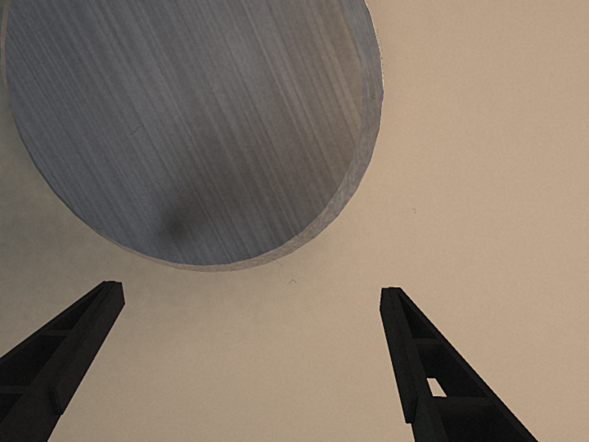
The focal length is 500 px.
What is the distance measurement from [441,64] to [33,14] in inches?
3.67

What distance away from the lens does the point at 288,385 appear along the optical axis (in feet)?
0.570

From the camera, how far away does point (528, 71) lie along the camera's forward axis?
0.123 meters

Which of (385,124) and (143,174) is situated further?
(385,124)

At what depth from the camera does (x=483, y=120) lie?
12.9cm

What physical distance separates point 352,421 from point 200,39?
13.7 cm

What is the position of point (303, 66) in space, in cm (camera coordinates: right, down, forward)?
(0.2, -3.0, 9.7)

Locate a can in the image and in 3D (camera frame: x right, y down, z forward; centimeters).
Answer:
(197, 119), at (-2.0, -2.1, 10.5)

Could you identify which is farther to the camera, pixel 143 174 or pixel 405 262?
pixel 405 262

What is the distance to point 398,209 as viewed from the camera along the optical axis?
14.2 centimetres

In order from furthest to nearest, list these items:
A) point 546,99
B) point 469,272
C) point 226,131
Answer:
point 469,272, point 546,99, point 226,131

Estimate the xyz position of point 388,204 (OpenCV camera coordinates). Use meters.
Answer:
(0.027, -0.005, 0.142)

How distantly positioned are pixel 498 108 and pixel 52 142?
0.355ft

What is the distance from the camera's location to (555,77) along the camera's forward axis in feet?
0.401

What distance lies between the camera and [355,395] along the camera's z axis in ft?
0.560

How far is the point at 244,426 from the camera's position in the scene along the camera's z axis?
0.185 m

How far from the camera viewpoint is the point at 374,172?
13.9cm
